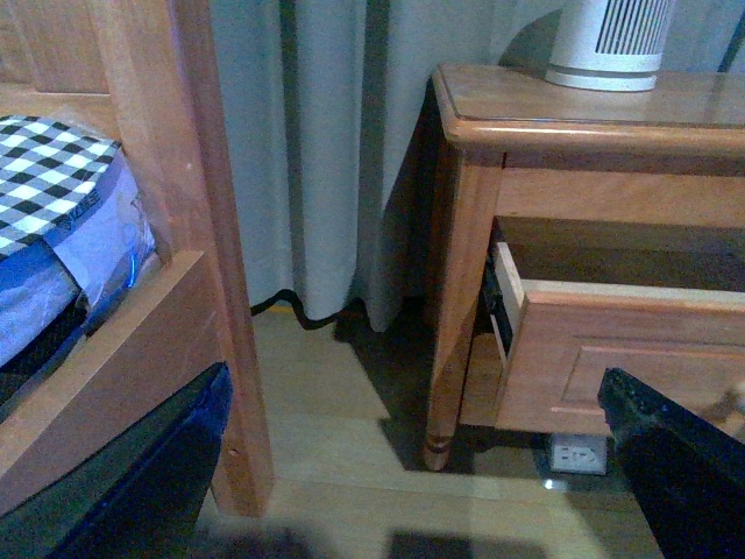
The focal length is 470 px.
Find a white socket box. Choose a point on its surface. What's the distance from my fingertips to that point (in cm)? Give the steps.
Where the fingertips would meet: pixel (412, 384), depth ≈ 10.2 cm
White socket box: pixel (576, 454), depth ≈ 65.2 cm
Forward = object depth - fingertip depth = 65.2 - 10.2 = 55.0 cm
Right of the fingertips ≈ 28.0 cm
Down from the fingertips ≈ 21.7 cm
Straight-line distance = √(forward² + right² + down²) = √(55.0² + 28.0² + 21.7²) = 65.4 cm
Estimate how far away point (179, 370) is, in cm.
36.7
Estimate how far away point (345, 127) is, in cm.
71.4
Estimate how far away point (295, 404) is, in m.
0.770
